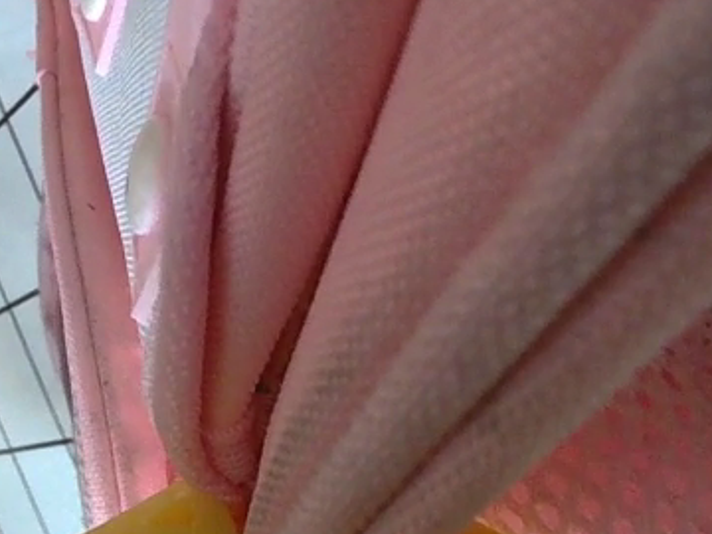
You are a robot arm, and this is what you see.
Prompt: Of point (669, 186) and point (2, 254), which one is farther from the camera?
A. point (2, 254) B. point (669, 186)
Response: A. point (2, 254)

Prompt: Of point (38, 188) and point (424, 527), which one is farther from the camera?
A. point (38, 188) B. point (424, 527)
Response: A. point (38, 188)

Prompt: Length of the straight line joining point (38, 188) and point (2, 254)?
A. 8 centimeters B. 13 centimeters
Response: A. 8 centimeters

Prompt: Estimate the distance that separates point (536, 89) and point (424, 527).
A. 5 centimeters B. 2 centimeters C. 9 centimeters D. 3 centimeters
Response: D. 3 centimeters

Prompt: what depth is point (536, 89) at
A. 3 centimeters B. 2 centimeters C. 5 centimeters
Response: C. 5 centimeters

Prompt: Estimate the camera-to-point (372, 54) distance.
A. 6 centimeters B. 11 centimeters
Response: A. 6 centimeters

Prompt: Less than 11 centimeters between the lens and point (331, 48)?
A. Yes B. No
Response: A. Yes

